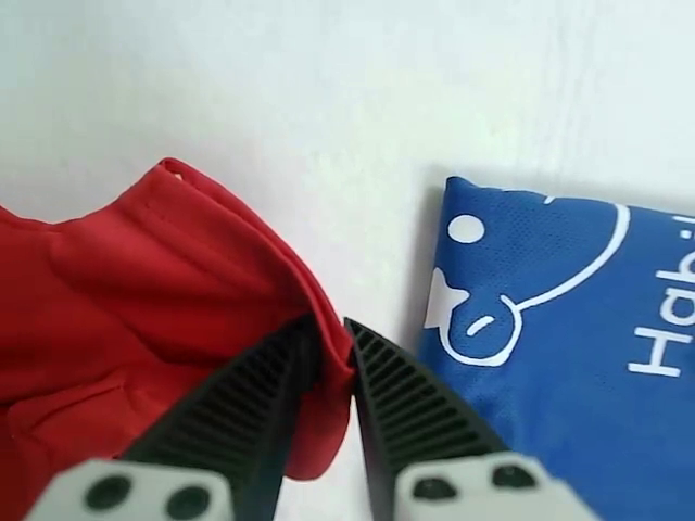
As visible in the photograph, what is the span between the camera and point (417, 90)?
0.578 feet

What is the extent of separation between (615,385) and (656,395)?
0.02 meters

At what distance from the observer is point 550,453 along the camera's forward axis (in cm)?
16.9

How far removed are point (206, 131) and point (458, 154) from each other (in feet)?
0.30

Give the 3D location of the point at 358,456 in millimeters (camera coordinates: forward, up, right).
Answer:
(191, -76, 0)

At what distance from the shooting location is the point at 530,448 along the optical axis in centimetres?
16.7

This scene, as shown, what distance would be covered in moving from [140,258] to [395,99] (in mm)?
102

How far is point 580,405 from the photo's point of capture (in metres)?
0.17

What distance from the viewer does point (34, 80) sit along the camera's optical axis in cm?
17.4

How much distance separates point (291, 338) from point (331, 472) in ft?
0.30

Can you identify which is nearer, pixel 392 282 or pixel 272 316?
pixel 272 316

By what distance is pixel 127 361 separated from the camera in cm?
15.5

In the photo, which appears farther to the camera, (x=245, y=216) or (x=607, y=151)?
(x=607, y=151)

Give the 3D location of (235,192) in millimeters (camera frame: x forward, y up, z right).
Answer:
(179, 25, -45)

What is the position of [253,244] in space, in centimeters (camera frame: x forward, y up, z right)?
(13.9, 0.5, -3.0)

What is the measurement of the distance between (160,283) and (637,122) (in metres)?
0.17

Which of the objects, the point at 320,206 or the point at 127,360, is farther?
the point at 320,206

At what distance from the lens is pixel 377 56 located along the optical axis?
0.17 m

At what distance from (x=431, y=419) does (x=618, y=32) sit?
0.16m

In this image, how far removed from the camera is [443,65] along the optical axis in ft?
0.57

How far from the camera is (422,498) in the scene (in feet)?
0.24
